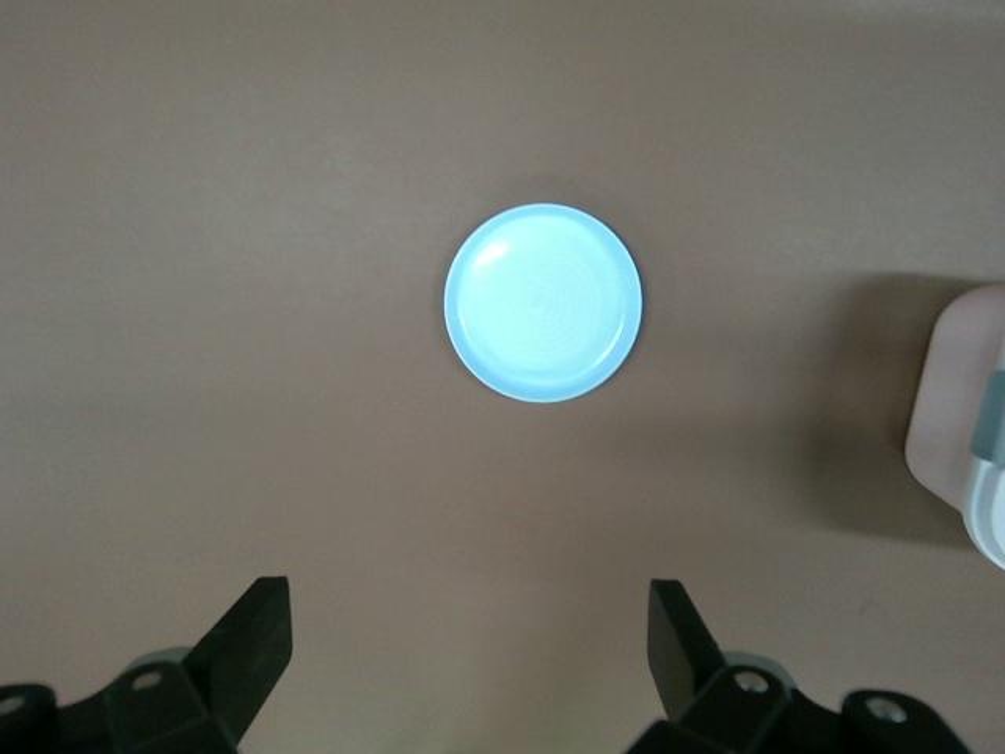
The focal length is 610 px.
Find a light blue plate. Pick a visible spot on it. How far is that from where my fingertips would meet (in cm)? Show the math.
Where the fingertips would meet: pixel (469, 613), depth ~ 16.4 cm
Light blue plate: pixel (542, 299), depth ~ 58.3 cm
Forward = object depth - fingertip depth = 58.3 - 16.4 = 41.9 cm
Right of the fingertips ~ 4.4 cm
Down from the fingertips ~ -14.3 cm
Distance = sqrt(forward**2 + right**2 + down**2) = sqrt(41.9**2 + 4.4**2 + (-14.3)**2) = 44.5 cm
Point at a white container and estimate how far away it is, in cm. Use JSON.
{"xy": [953, 448], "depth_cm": 49.5}
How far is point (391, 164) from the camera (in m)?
0.580
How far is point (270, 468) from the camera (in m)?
0.642
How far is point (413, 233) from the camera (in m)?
0.589
